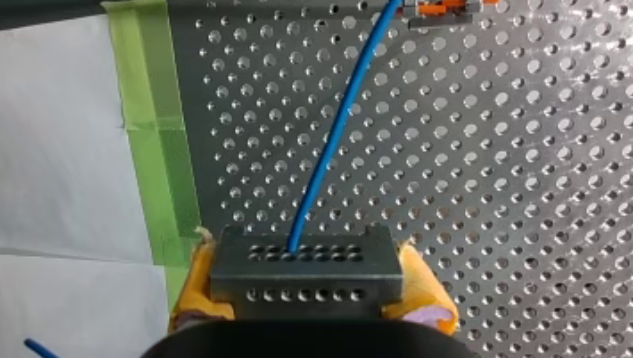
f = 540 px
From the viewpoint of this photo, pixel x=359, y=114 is 39.3 cm away.
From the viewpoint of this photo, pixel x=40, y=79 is 43.6 cm away.
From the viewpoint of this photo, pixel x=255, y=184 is 42.3 cm away.
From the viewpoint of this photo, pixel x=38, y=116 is 44.6 cm away.
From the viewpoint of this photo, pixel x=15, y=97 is 44.6 cm away.
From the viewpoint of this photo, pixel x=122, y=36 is 41.1 cm away.
